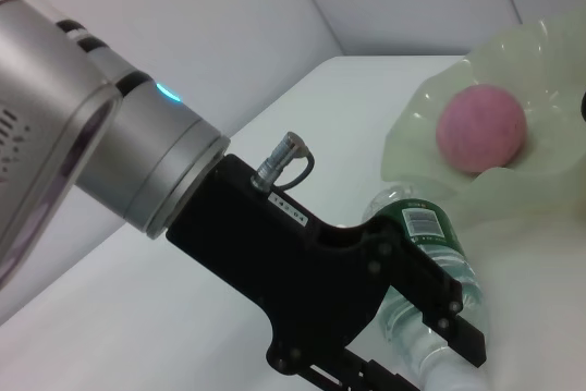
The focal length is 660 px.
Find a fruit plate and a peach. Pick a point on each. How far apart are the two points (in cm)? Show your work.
Fruit plate: at (549, 63), depth ~ 52.6 cm
Peach: at (483, 127), depth ~ 47.2 cm
Difference across the image ~ 8.6 cm
Depth difference = 52.6 - 47.2 = 5.4 cm
Total distance = sqrt(difference across the image**2 + depth difference**2) = sqrt(8.6**2 + 5.4**2) = 10.2 cm
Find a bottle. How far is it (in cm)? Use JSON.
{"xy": [424, 232], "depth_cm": 39.1}
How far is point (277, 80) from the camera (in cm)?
92.1
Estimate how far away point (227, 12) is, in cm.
86.3
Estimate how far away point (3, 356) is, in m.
0.721
